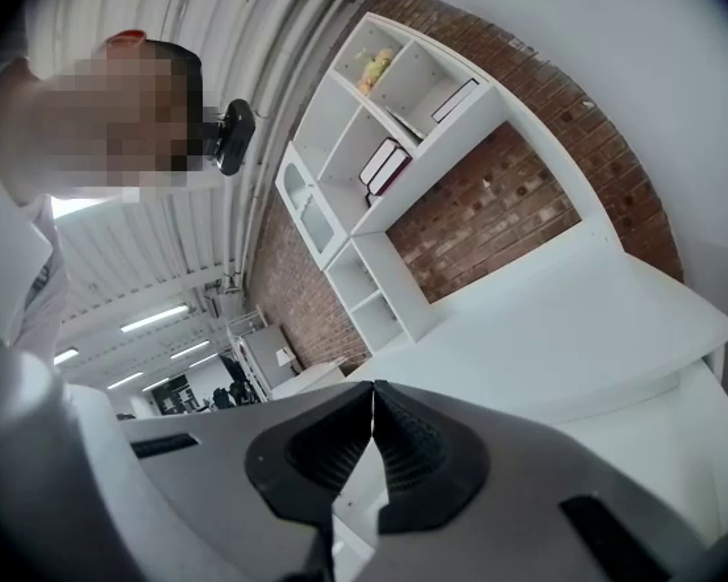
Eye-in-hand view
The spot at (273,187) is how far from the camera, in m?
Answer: 1.71m
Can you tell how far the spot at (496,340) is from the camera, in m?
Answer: 0.40m
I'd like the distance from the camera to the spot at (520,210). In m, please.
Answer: 0.57m
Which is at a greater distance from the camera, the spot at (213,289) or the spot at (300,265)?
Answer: the spot at (213,289)
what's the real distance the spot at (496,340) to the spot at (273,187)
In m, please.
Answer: 2.10m
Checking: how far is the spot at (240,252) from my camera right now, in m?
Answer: 2.32m
